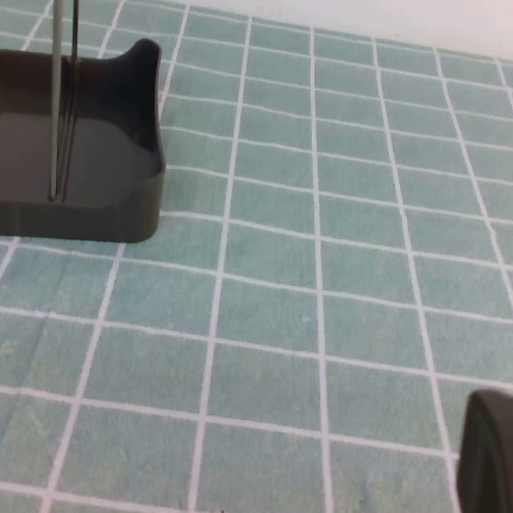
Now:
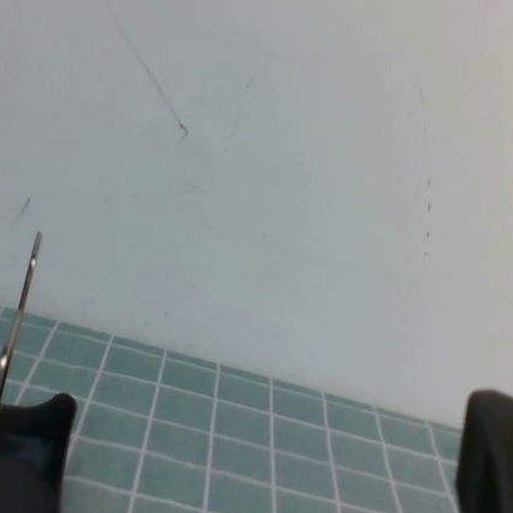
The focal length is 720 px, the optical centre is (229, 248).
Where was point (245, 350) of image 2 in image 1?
[341, 7]
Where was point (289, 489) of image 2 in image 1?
[405, 133]
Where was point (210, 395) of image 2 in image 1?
[306, 54]
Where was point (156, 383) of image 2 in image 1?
[244, 46]
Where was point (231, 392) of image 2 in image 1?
[329, 52]
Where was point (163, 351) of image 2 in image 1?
[248, 17]
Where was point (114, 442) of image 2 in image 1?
[207, 97]
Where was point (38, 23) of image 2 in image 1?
out of view
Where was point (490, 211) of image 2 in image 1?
out of view
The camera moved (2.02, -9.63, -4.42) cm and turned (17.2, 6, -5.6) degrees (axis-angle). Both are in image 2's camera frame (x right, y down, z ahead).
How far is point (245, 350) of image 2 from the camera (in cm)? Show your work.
Same point in image 1: (341, 7)
Lens distortion: small
Corrected for the turn = (341, 7) rotated by (-17.2, -6, 5.6) degrees = (272, 240)
Shift in y = 240 - 350 = -110 px
Pixels from centre = 240 - 248 = -8 px
Depth = (focal length * move down - pixels from centre * move ahead) / shift = (720 * (-9.63) - (-8) * (-4.42)) / (-110) = (-6933.6 - 35.36) / (-110) = -6968.96 / (-110) = 63.4 cm
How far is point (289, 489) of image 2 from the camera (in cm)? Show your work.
Same point in image 1: (405, 133)
Lens distortion: small
Corrected for the turn = (405, 133) rotated by (-17.2, -6, 5.6) degrees = (326, 365)
Shift in y = 365 - 489 = -124 px
Pixels from centre = 365 - 248 = 117 px
Depth = (focal length * move down - pixels from centre * move ahead) / shift = (720 * (-9.63) - 117 * (-4.42)) / (-124) = (-6933.6 - (-517.14)) / (-124) = -6416.46 / (-124) = 51.7 cm
